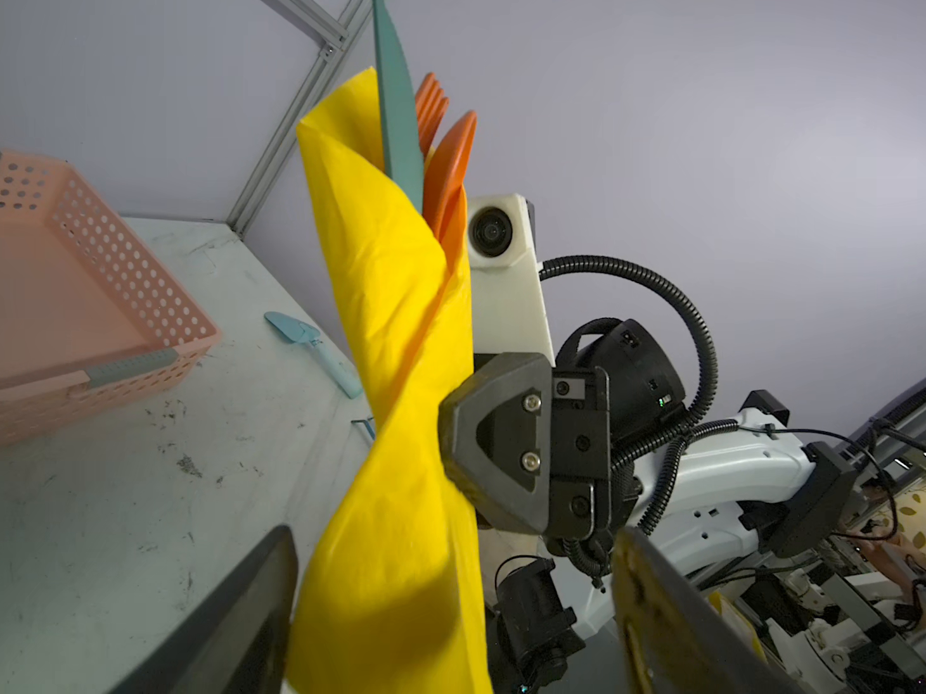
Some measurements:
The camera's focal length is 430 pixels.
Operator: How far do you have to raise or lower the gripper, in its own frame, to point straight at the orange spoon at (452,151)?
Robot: up: 7.0 cm
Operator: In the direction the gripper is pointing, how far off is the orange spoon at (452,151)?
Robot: approximately 7.2 cm
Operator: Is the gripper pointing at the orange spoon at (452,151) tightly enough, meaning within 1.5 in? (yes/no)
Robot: no
